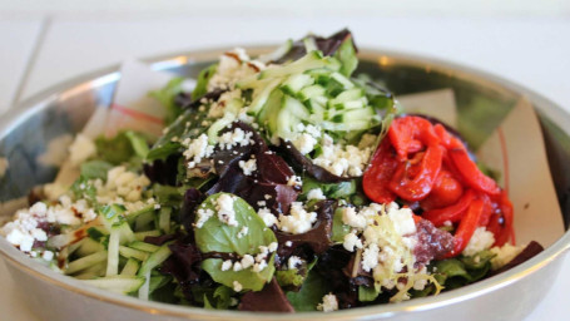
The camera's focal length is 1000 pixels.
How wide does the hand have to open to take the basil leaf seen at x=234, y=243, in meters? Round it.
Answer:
0.03m
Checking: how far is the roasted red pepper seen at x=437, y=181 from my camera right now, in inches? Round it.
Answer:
16in
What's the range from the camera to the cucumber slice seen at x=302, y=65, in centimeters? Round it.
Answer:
42cm
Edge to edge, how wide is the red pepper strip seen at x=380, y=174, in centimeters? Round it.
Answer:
1cm
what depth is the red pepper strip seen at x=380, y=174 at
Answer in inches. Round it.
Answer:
16in
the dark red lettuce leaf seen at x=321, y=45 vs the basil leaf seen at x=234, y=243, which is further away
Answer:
the dark red lettuce leaf
